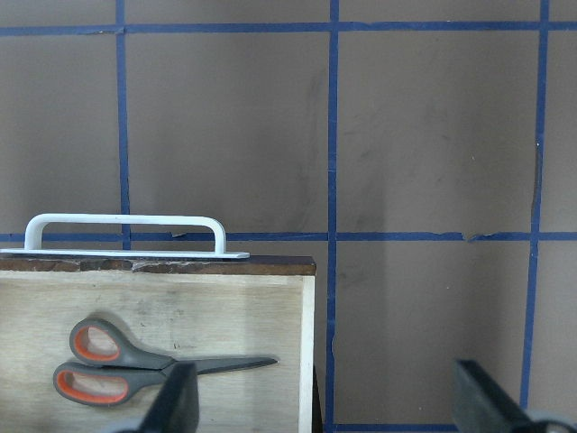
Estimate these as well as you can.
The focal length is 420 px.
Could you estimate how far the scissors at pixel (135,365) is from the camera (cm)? ~38.0 centimetres
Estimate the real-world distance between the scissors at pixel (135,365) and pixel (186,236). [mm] ~162 millimetres
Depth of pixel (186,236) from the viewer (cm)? ~49.7 centimetres
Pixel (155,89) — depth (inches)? ~18.9 inches
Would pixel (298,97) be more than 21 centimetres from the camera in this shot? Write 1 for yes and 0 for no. 1
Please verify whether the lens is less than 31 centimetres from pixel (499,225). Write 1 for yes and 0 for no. 0
